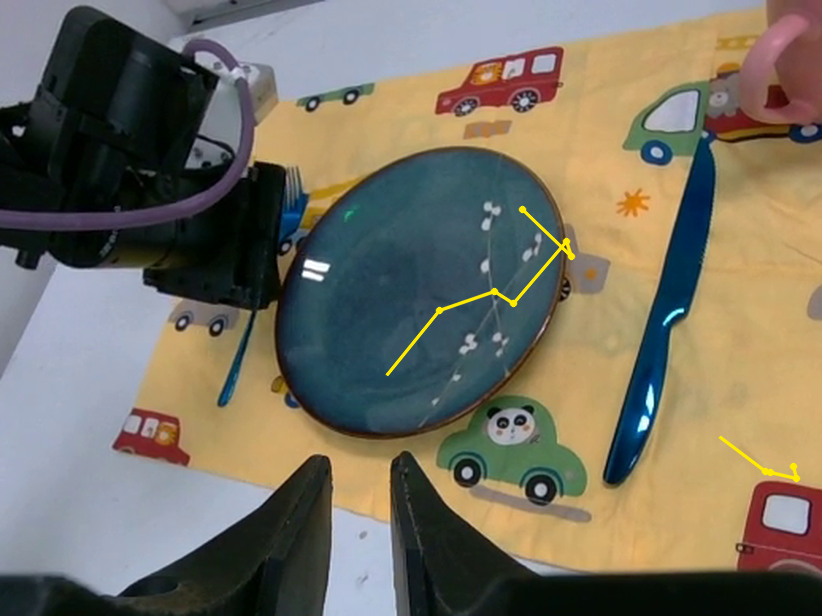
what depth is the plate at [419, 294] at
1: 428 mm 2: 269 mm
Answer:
1
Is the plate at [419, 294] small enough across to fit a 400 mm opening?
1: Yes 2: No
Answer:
1
